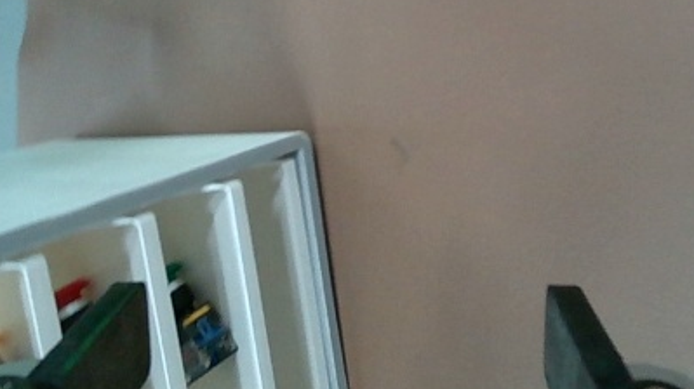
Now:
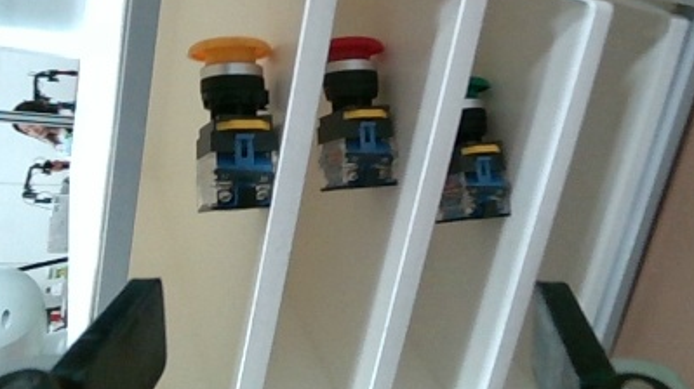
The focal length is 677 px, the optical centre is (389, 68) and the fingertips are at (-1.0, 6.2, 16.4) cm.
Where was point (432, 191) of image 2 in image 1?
[175, 368]
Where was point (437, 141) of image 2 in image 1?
[163, 330]
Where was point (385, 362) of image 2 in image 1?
out of view
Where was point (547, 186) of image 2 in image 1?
[252, 317]
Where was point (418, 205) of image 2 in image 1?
[170, 384]
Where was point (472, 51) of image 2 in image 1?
[160, 261]
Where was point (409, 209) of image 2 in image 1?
out of view
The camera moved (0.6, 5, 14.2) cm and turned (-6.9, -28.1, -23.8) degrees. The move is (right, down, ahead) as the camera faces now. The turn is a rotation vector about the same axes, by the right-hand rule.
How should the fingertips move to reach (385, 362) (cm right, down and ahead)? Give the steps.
In image 1: out of view, so can't triangulate
Depth by eye: about 32.5 cm
Right of the camera = (x - centre x) * depth / focal length = (385 - 389) * 32.5 / 677 = -0.2 cm
Down from the camera = (y - centre y) * depth / focal length = (362 - 68) * 32.5 / 677 = 14.1 cm
From the fingertips = (right, down, depth) - fingertips = (-0.2, 14.1, 32.5) - (-1.0, 6.2, 16.4) = (0.8, 7.9, 16.1) cm
Between the fingers? no
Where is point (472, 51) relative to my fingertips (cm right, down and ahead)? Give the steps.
In image 1: (160, 261)
Lens distortion: small
Corrected for the turn = (160, 261) rotated by (6.9, 28.1, 23.8) degrees = (456, 134)
Parallax in y = 134 - 51 = 83 px
Pixels from centre = 134 - 68 = 66 px
Depth = (focal length * move down - pixels from centre * move ahead) / parallax = (677 * 5 - 66 * 14.2) / 83 = (3385 - 937.2) / 83 = 2447.8 / 83 = 29.5 cm
Right of the camera = (x - centre x) * depth / focal length = (472 - 389) * 29.5 / 677 = 3.6 cm
Down from the camera = (y - centre y) * depth / focal length = (51 - 68) * 29.5 / 677 = -0.7 cm
From the fingertips = (right, down, depth) - fingertips = (3.6, -0.7, 29.5) - (-1.0, 6.2, 16.4) = (4.6, -6.9, 13.1) cm
Between the fingers? no
